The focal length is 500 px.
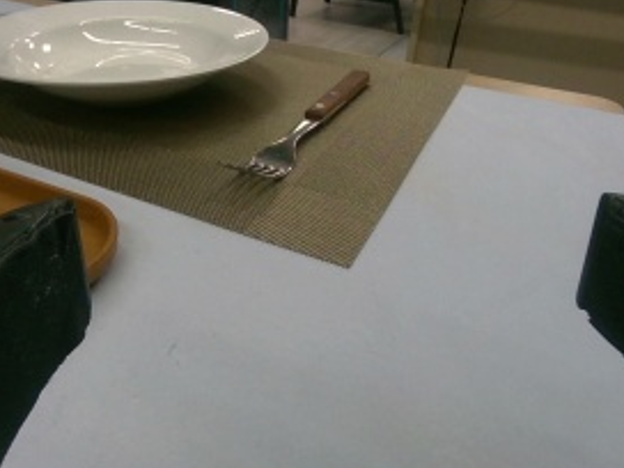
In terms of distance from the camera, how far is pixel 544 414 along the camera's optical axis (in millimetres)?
161

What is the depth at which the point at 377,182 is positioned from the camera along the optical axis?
27.3cm

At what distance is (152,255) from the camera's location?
21.3 centimetres

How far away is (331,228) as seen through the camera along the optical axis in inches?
9.32

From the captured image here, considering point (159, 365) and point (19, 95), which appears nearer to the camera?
point (159, 365)

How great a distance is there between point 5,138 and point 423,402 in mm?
276

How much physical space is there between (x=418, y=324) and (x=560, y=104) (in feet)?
0.937

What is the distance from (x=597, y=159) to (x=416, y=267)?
0.176m

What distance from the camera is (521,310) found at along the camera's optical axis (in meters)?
0.198

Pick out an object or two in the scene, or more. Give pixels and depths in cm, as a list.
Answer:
- wood-handled fork [299, 129]: 30.9 cm

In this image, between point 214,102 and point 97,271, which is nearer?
point 97,271

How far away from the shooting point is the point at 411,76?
42.3 centimetres

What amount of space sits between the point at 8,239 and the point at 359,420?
0.389 feet

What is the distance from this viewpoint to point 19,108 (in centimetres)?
32.6

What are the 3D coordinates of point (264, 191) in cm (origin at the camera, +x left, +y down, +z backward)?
(2.5, -2.2, -26.0)

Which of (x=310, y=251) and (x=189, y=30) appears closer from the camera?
(x=310, y=251)

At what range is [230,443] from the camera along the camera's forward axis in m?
0.146

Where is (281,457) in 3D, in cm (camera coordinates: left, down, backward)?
(0.9, 6.4, -14.4)
